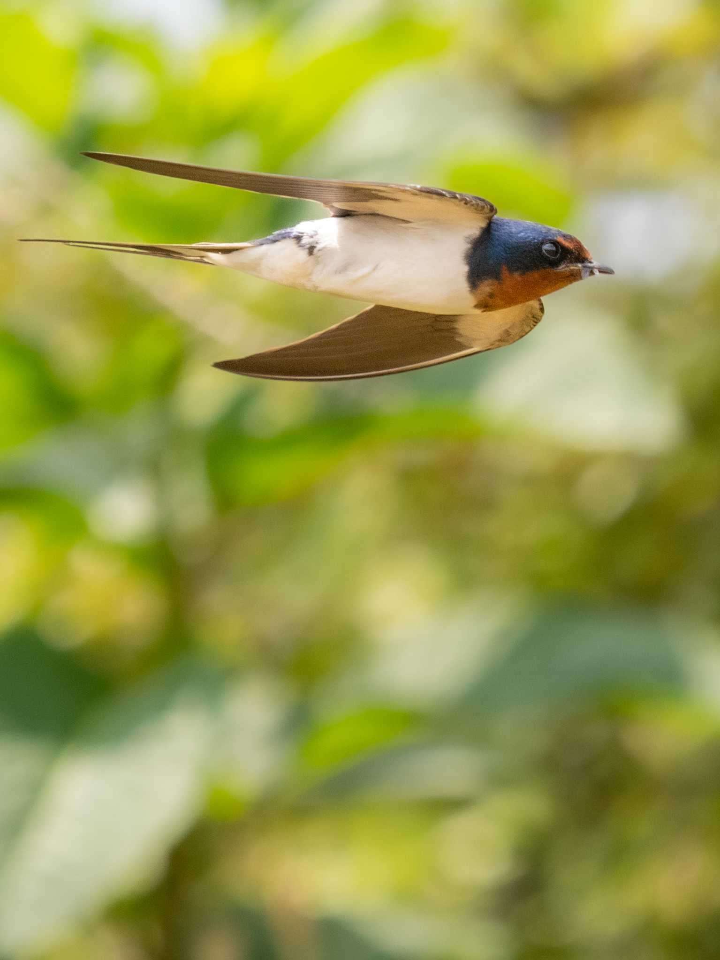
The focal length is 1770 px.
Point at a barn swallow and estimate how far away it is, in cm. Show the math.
Position in the image: (389, 268)
Edge pixels: (47, 241), (611, 272)
Size in the image = √((611 − 47)² + (272 − 241)²) = 565 px
Physical size ≈ 16.5 cm
Depth = focal length × physical size ÷ size in the image = 1770 × 16.5 ÷ 565 = 51.7 cm
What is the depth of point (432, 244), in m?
0.521
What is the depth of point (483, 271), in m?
0.508
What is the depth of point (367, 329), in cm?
55.3
